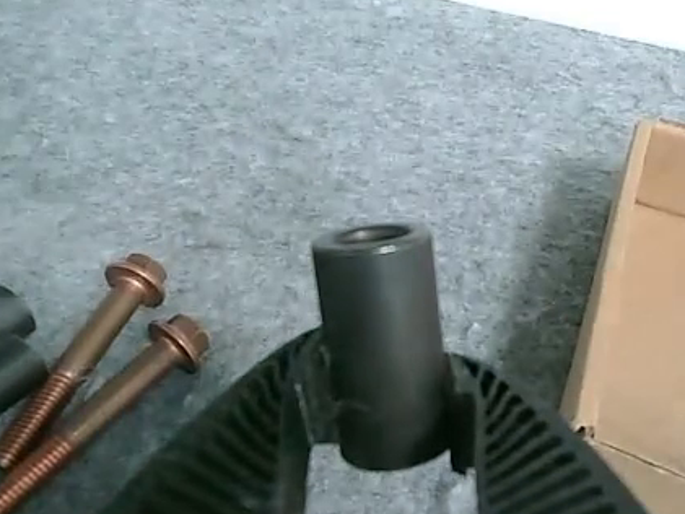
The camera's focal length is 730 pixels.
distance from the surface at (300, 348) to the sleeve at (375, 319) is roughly 17 millimeters
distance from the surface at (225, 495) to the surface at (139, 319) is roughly 171 millimeters
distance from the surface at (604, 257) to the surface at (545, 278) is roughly 44 millimeters
